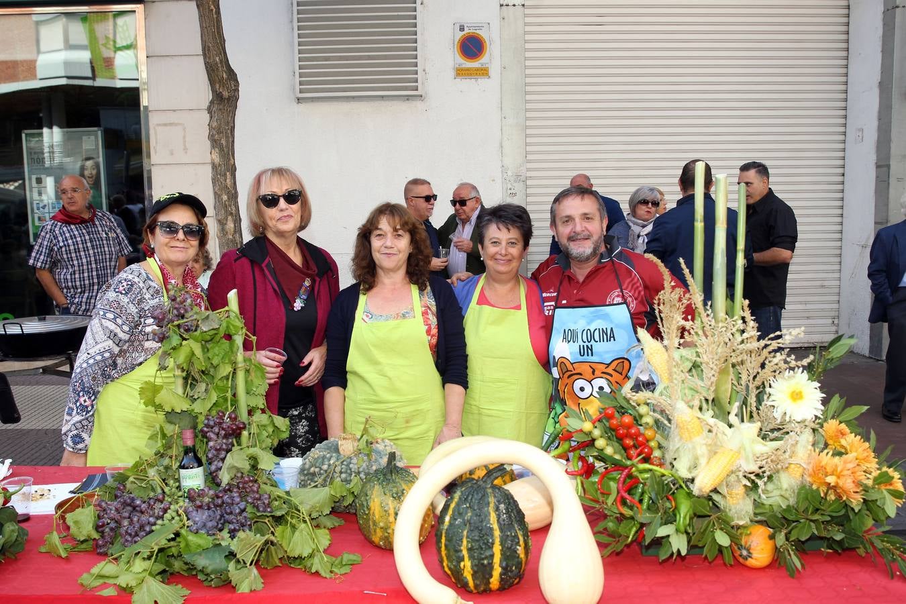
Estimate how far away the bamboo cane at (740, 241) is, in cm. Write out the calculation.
Edges: (743, 183), (738, 317)
Physical size ≈ 37.3 cm
Apparent size = √((743 − 738)² + (317 − 183)²) = 134 px
Focal length ≈ 770 px
Distance from the camera = focal length × physical size / apparent size = 770 × 37.3 / 134 = 214.3 cm
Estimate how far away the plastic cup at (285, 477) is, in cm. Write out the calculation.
Edges: (284, 460), (284, 490)
Physical size ≈ 9.5 cm
Apparent size = 490 − 460 = 30 px
Distance from the camera = focal length × physical size / apparent size = 770 × 9.5 / 30 = 243.8 cm
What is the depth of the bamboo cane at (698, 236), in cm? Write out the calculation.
Edges: (700, 160), (697, 290)
Physical size ≈ 36.4 cm
Apparent size = √((700 − 697)² + (290 − 160)²) = 130 px
Distance from the camera = focal length × physical size / apparent size = 770 × 36.4 / 130 = 215.6 cm
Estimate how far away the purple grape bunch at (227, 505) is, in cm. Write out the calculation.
Edges: (188, 522), (270, 496)
Physical size ≈ 22.0 cm
Apparent size = √((270 − 188)² + (522 − 496)²) = 86 px
Distance from the camera = focal length × physical size / apparent size = 770 × 22.0 / 86 = 197.0 cm
